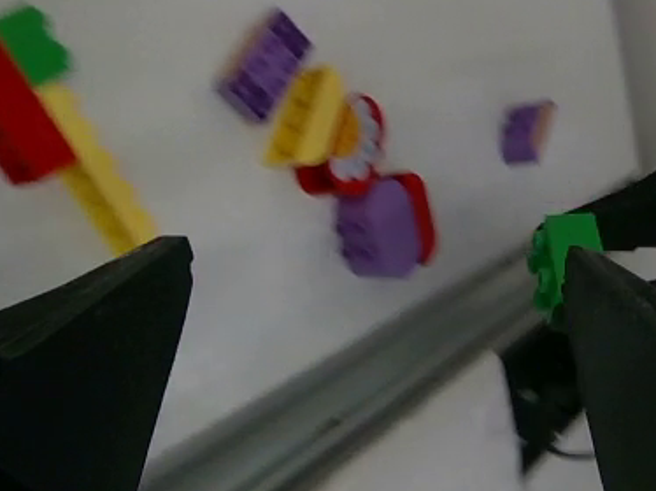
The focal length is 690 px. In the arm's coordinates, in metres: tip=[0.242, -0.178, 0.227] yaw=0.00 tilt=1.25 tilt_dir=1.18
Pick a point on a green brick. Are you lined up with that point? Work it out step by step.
Green brick: at (23, 34)
Spot straight below the gripper: (7, 279)
Gap right in the image ≈ -0.015 m (as if seen from straight overhead; perspective puts the point's pixel right of the landing spot)
Gap up in the image ≈ 0.097 m
Image right, in the arm's axes = (cos(yaw), sin(yaw)) = (cos(0.00), sin(0.00)) = (1.000, 0.000)
Image up, in the arm's axes = (-sin(yaw), cos(yaw)) = (0.000, 1.000)
Move = gap right * image right + gap up * image up = -0.015 * (1.000, 0.000) + 0.097 * (0.000, 1.000) = (-0.015, 0.097) m
Target = tip + move = (0.242, -0.178) + (-0.015, 0.097) = (0.227, -0.081) m
Distance to move = sqrt((-0.015)^2 + 0.097^2) = 0.098 m
Lined up (within 0.02 m)? 0.098 >= 0.02, so no
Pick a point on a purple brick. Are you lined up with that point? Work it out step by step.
Purple brick: at (377, 234)
Spot straight below the gripper: (7, 279)
Gap right in the image ≈ 0.196 m
Gap up in the image ≈ 0.034 m
Image right, in the arm's axes = (cos(yaw), sin(yaw)) = (cos(0.00), sin(0.00)) = (1.000, 0.000)
Image up, in the arm's axes = (-sin(yaw), cos(yaw)) = (0.000, 1.000)
Move = gap right * image right + gap up * image up = 0.196 * (1.000, 0.000) + 0.034 * (0.000, 1.000) = (0.196, 0.034) m
Target = tip + move = (0.242, -0.178) + (0.196, 0.034) = (0.438, -0.144) m
Distance to move = sqrt(0.196^2 + 0.034^2) = 0.199 m
Lined up (within 0.02 m)? 0.199 >= 0.02, so no
